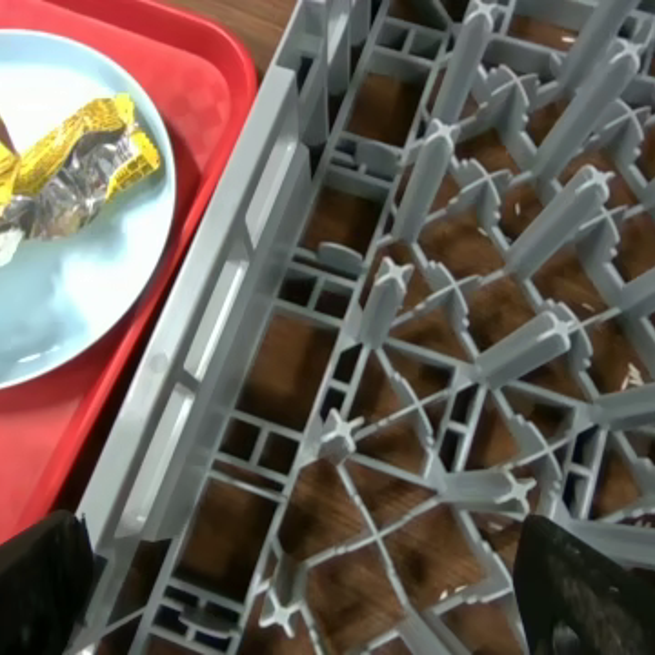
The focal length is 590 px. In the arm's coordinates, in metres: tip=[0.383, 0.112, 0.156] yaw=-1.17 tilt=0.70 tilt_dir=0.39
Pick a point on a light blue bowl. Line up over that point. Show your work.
Light blue bowl: at (50, 301)
Where the gripper would land: (294, 511)
Gap right in the picture ≈ -0.113 m
Gap up in the picture ≈ 0.091 m
Picture right, in the arm's axes = (cos(yaw), sin(yaw)) = (cos(-1.17), sin(-1.17)) = (0.390, -0.921)
Picture up, in the arm's axes = (-sin(yaw), cos(yaw)) = (0.921, 0.390)
Move = gap right × picture right + gap up × picture up = -0.113 × (0.390, -0.921) + 0.091 × (0.921, 0.390) = (0.040, 0.140) m
Goal = tip + move = (0.383, 0.112) + (0.040, 0.140) = (0.423, 0.252) m
Distance to move = √(0.040² + 0.140²) = 0.146 m
Lined up to begin with (within 0.02 m)? 0.146 ≥ 0.02, so no
